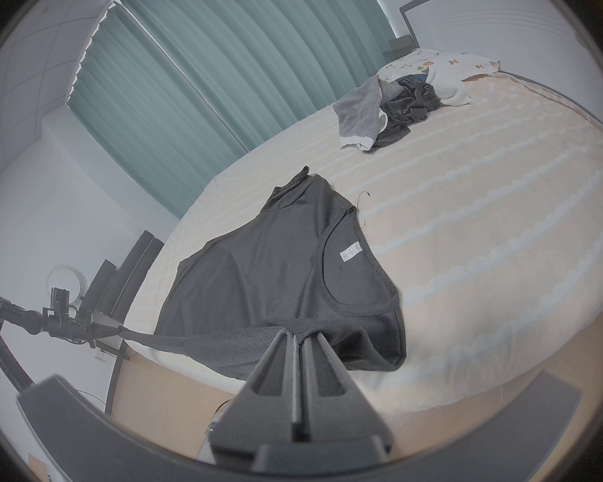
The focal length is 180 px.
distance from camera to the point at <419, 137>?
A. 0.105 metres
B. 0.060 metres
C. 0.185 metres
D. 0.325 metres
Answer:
D
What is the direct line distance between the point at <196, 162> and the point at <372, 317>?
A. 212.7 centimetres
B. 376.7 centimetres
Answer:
A
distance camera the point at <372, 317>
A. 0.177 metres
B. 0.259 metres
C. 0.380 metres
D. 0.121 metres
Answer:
A
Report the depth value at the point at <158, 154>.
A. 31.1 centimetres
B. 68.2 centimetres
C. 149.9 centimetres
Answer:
C
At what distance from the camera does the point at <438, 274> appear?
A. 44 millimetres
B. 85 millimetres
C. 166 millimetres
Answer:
C
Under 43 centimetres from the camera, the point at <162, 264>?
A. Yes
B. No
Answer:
B
